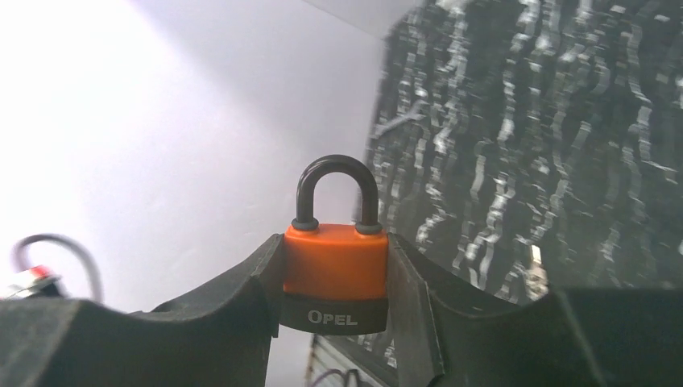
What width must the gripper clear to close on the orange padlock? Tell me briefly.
Around 40 mm across.
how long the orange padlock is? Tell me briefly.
around 72 mm
